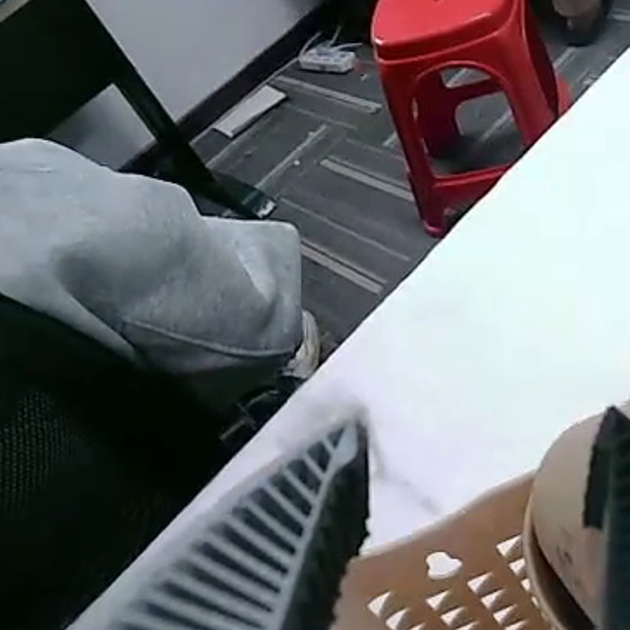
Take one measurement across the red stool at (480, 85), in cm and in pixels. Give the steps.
Physical size ~ 31.5 cm
Edge pixels: (391, 115), (551, 62)
Size in pixels = sqrt((551 - 391)**2 + (115 - 62)**2) = 169 px
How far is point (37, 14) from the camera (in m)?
1.405
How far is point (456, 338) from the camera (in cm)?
49.4
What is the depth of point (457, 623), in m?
0.289
